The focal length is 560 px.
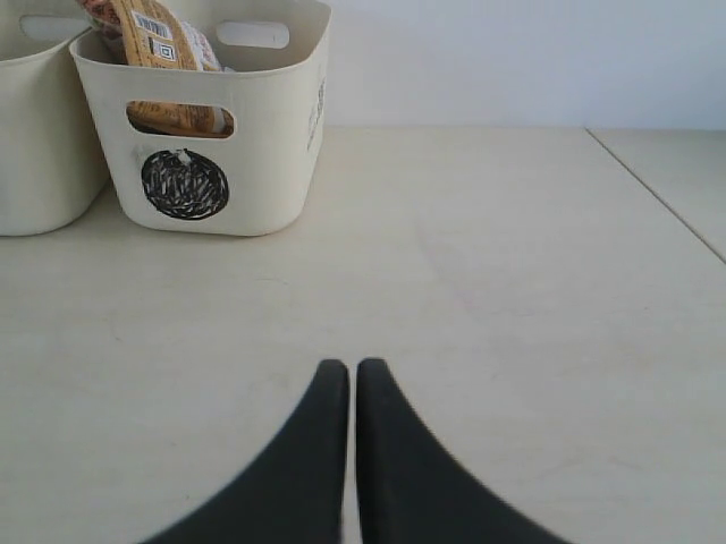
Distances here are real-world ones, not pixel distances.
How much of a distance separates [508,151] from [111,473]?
501 mm

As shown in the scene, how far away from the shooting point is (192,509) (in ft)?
0.92

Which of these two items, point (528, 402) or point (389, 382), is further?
point (528, 402)

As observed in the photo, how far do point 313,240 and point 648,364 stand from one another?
0.866 ft

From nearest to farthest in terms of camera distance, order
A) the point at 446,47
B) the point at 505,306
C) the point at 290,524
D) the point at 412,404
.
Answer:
1. the point at 290,524
2. the point at 412,404
3. the point at 505,306
4. the point at 446,47

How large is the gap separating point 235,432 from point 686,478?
248 mm

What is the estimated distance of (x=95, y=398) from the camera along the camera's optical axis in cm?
33.1

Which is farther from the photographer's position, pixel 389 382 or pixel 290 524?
pixel 389 382

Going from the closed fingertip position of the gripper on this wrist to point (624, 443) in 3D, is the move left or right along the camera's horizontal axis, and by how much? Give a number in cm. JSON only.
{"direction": "right", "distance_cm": 15.0}

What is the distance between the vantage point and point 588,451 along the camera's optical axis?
31.7 cm

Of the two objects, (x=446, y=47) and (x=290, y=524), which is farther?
(x=446, y=47)

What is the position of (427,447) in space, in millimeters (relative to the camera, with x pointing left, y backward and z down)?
(-10, -82, 29)

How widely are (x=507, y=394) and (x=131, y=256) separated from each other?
30.0cm

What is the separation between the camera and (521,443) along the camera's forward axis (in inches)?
12.55

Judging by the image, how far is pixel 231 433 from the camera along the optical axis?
0.32 metres

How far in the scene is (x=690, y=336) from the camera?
0.40 metres

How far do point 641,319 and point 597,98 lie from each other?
13.89 inches

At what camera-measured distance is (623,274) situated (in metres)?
0.45

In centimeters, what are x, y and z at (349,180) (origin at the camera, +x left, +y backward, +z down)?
(1.2, -55.9, -6.8)

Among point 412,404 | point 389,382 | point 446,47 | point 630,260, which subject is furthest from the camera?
point 446,47

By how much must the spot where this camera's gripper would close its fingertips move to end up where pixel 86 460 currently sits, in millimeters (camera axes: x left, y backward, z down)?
(145, -179, 81)

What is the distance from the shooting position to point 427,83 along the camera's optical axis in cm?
64.1

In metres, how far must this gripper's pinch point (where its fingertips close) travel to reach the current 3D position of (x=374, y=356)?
0.25

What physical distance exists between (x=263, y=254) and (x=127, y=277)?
0.10 metres

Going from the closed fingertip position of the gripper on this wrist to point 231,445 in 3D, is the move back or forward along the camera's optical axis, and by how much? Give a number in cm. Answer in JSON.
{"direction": "forward", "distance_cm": 18.9}

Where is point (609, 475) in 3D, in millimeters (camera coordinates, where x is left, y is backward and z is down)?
(-134, -305, 123)

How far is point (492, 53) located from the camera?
62.6 cm
